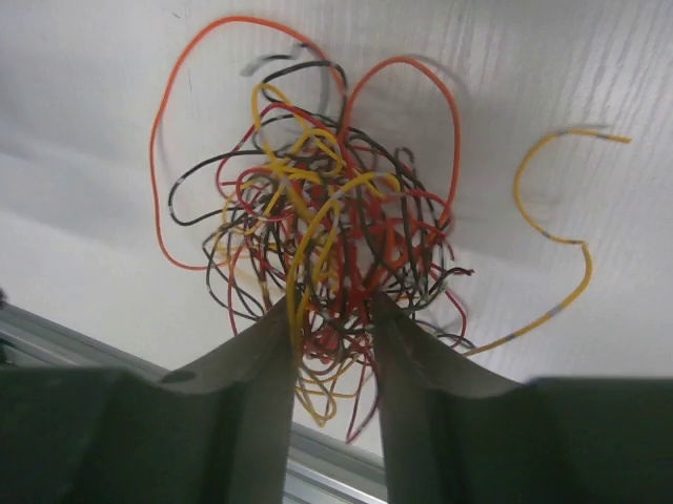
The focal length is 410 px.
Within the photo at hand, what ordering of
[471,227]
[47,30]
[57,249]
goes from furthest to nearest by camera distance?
[57,249] → [47,30] → [471,227]

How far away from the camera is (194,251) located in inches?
9.07

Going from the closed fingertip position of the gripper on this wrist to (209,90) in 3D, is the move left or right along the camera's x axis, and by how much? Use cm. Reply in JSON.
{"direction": "left", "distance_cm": 5.6}

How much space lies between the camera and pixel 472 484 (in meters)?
0.044

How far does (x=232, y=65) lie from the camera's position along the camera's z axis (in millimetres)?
174

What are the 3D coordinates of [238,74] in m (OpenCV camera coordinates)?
(-0.043, -0.079, 0.175)

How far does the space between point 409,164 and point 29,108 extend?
0.716 feet

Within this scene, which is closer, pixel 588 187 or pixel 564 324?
pixel 588 187

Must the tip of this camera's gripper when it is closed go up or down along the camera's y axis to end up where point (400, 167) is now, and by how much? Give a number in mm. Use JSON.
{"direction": "up", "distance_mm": 53}

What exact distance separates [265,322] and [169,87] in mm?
139

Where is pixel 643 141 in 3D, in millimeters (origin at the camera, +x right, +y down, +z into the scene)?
(100, -38, 133)

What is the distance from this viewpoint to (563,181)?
0.482 ft

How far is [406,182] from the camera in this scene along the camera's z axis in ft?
0.540

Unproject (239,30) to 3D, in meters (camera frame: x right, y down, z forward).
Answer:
(-0.040, -0.093, 0.166)

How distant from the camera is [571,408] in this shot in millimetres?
32

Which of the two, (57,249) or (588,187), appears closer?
(588,187)

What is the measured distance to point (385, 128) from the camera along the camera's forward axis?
16.2 centimetres

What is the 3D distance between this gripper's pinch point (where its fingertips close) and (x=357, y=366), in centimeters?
8.7

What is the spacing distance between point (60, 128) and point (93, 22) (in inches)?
2.64

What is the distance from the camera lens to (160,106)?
196 mm

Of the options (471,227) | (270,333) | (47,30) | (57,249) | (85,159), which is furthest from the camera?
(57,249)

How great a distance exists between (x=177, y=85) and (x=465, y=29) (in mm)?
128

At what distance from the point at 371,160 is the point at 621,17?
0.091 metres

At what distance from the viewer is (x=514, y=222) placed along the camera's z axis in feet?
0.523

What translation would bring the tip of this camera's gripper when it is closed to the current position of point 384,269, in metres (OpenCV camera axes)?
(0.019, -0.013, 0.003)

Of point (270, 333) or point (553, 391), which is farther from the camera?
point (270, 333)
